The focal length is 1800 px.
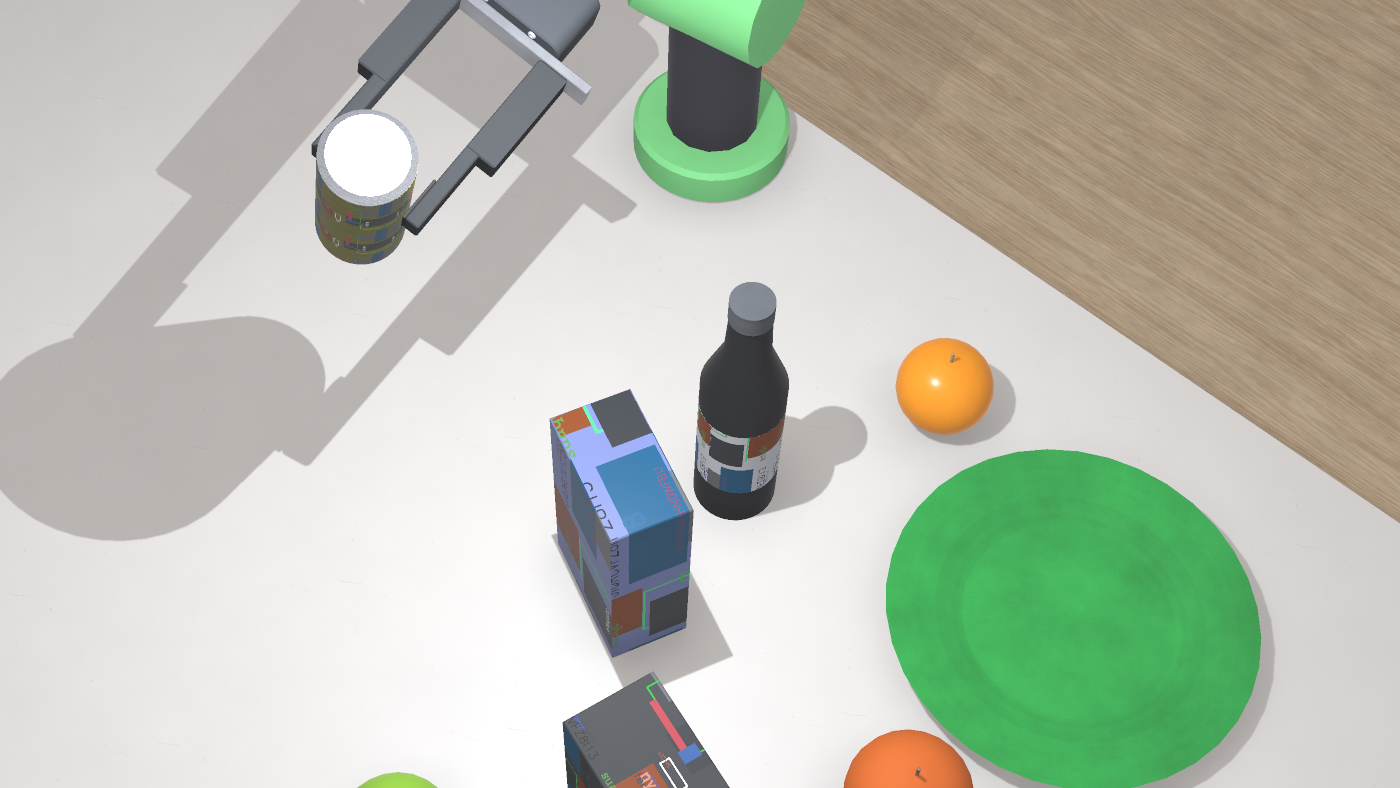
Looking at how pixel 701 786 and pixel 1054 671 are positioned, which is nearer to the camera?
pixel 701 786

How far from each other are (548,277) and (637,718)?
482mm

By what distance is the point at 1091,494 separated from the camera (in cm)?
131.1

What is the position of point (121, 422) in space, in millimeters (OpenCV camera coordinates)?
(-428, 21, 1328)

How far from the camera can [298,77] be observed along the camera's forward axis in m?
1.516

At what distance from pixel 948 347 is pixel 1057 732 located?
287 millimetres

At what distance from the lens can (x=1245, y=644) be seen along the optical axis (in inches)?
49.01

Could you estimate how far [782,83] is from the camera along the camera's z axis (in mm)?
2511

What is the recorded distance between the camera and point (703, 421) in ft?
3.993

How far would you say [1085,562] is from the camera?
128.8 centimetres

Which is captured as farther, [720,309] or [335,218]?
[720,309]

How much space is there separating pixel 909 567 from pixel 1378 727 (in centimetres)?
33.7

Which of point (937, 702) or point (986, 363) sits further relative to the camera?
point (986, 363)

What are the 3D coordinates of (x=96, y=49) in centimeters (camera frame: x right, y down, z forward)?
(-51.3, -29.3, 152.6)

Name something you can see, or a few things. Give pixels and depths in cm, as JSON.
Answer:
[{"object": "plate", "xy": [1073, 619], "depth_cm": 126.4}, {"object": "box", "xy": [622, 521], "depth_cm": 110.4}]

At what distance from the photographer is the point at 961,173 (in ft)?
7.987

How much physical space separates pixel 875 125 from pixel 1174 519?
4.160ft

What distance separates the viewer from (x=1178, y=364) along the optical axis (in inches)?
89.66
